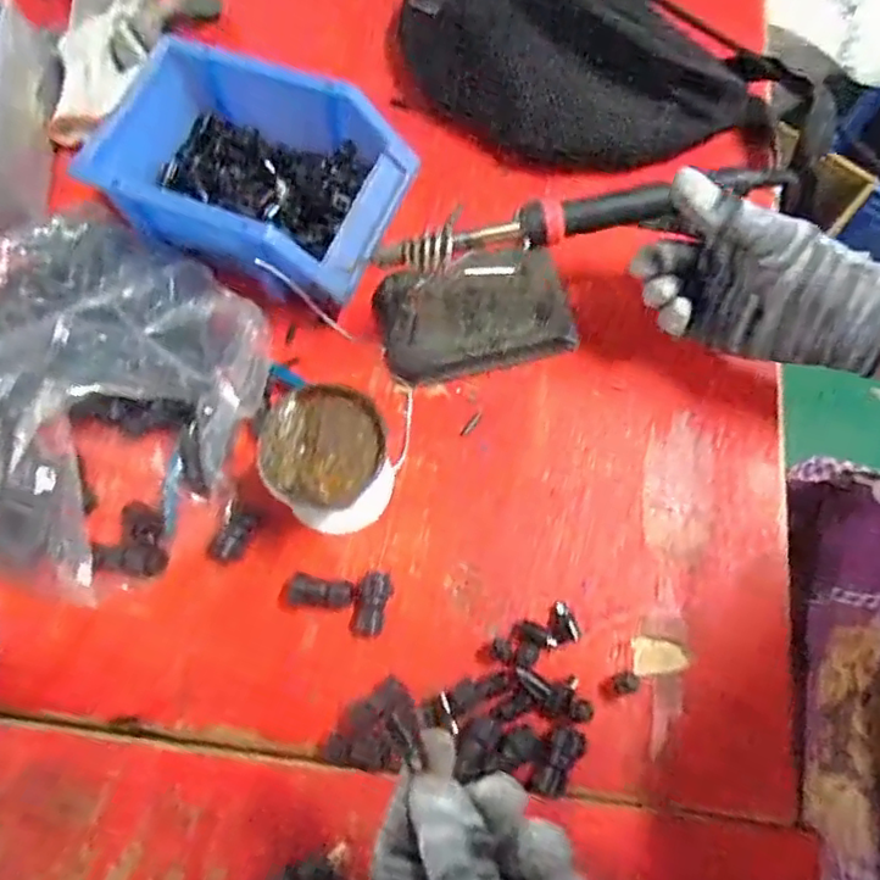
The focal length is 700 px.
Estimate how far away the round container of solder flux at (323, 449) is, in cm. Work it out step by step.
Endpoints: (255, 458), (405, 458)
Physical span: about 8.4 cm
Span in the image = 405 - 255 = 150 px
Distance from the camera = focal length * physical span / span in the image = 700 * 8.4 / 150 = 39.2 cm
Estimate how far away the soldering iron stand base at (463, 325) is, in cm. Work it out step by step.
Endpoints: (381, 338), (566, 291)
Physical span: about 12.4 cm
Span in the image = sqrt((566 - 381)^2 + (338 - 291)^2) = 191 px
Distance from the camera = focal length * physical span / span in the image = 700 * 12.4 / 191 = 45.4 cm
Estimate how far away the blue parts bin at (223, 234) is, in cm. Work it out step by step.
Endpoints: (126, 94), (388, 226)
Physical span: about 19.1 cm
Span in the image = sqrt((388 - 126)^2 + (226 - 94)^2) = 293 px
Distance from the camera = focal length * physical span / span in the image = 700 * 19.1 / 293 = 45.6 cm
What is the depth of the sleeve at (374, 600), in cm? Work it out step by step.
Endpoints: (377, 571), (365, 638)
Physical span: about 3.9 cm
Span in the image = sqrt((377 - 365)^2 + (638 - 571)^2) = 68 px
Distance from the camera = focal length * physical span / span in the image = 700 * 3.9 / 68 = 40.1 cm
